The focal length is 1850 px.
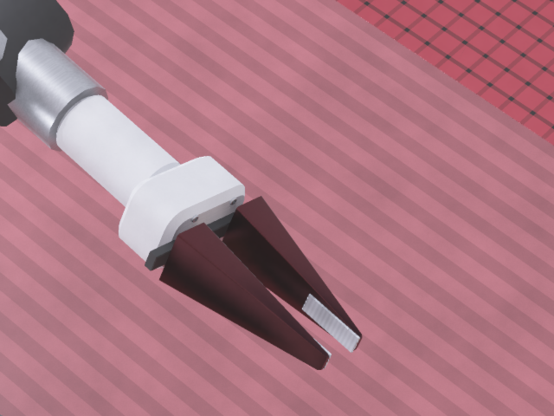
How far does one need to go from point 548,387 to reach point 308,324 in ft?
0.60

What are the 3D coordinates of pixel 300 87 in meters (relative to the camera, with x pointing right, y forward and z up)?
(0.019, 1.512, 0.098)

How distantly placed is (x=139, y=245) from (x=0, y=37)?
0.512 ft

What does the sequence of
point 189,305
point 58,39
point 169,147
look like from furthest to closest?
point 169,147
point 189,305
point 58,39

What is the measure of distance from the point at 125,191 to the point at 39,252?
35.2cm

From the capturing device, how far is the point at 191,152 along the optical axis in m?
1.47

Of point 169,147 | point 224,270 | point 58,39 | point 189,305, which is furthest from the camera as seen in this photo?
point 169,147

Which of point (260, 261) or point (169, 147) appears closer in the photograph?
point (260, 261)

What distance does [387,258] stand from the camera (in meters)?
1.41

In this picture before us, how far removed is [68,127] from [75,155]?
0.02m

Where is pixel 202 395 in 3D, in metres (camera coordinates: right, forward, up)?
(-0.054, 1.334, -0.135)

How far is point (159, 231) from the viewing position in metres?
1.04

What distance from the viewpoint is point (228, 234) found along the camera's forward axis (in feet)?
3.54

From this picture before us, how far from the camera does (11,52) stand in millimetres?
1102

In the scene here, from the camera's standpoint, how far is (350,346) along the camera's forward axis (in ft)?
3.42

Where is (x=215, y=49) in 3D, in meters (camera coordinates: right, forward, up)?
(-0.051, 1.537, 0.131)

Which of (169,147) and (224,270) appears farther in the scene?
(169,147)

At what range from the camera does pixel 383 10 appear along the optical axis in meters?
2.82

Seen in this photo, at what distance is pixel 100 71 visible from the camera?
152.1cm

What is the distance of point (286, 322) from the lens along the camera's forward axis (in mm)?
1020

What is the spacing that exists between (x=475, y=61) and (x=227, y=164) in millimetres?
1349

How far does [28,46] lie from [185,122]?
1.273ft
